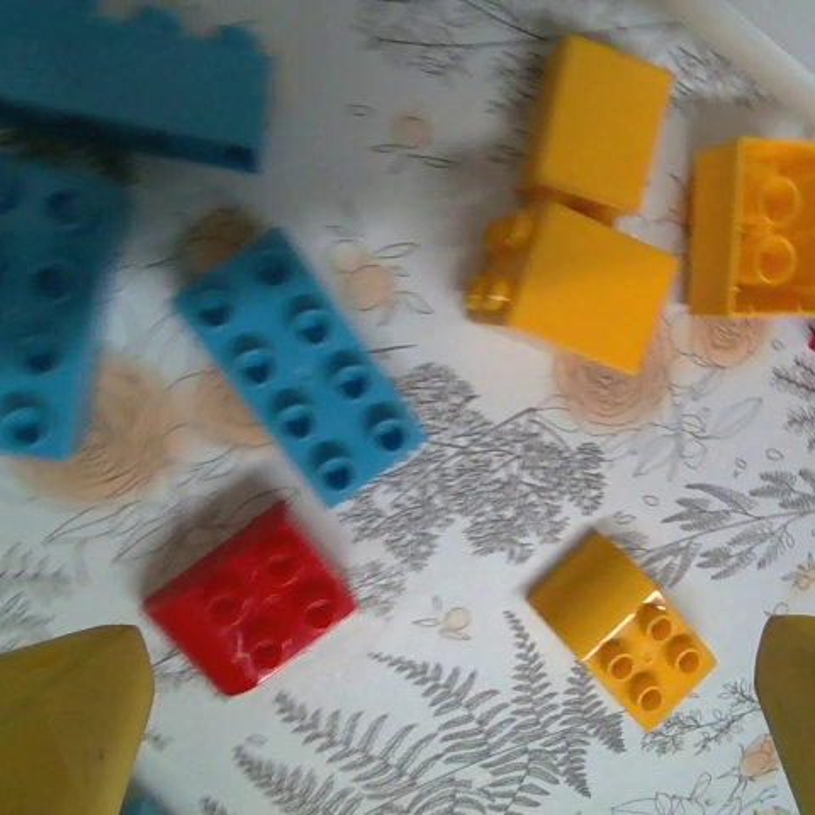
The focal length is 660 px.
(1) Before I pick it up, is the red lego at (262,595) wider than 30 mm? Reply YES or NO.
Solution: YES.
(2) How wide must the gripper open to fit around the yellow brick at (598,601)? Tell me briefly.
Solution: Somewhere near 31 mm.
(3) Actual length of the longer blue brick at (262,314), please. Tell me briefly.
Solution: Approximately 62 mm.
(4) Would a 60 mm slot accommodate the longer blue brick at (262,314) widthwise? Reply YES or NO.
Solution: YES.
